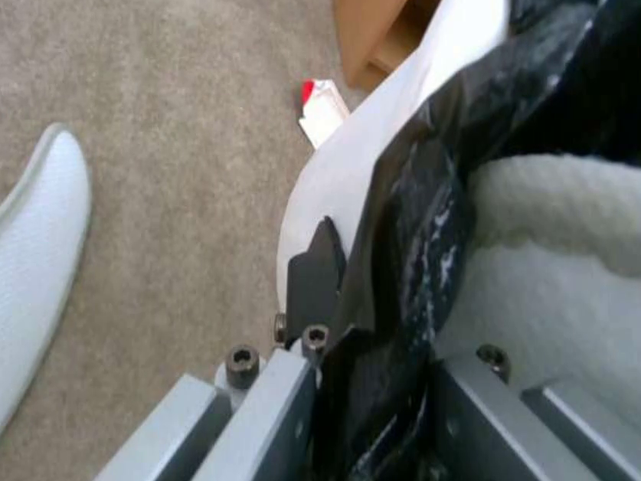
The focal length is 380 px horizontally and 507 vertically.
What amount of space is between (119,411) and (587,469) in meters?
0.36

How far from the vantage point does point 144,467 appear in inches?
2.46

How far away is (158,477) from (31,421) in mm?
320

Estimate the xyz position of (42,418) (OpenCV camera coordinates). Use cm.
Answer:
(-23.0, 11.0, 29.6)

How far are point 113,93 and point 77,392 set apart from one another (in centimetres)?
27.2

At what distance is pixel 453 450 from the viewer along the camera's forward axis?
8.4 centimetres

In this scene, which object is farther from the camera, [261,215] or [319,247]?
[261,215]

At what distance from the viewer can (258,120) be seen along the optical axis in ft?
1.88

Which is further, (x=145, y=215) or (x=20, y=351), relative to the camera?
(x=145, y=215)

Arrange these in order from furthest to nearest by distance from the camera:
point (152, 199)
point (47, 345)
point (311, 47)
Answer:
point (311, 47) > point (152, 199) > point (47, 345)

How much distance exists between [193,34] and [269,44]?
144 millimetres

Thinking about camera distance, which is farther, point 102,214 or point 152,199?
point 152,199

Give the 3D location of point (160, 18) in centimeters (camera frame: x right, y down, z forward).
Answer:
(-23.4, -24.3, 53.7)

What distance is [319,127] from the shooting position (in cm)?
61.2

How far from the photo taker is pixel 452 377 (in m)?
0.08

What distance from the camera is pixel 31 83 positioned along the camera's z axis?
0.39 meters

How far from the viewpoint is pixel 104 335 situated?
34.5 cm

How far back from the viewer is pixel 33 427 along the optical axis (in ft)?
0.95

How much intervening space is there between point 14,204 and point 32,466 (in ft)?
0.51

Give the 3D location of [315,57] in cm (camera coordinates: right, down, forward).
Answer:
(-1.1, -26.6, 72.9)

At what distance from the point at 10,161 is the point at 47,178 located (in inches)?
3.70

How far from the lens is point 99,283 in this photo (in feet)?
1.18

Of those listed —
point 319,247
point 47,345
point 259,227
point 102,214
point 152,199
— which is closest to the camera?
point 319,247
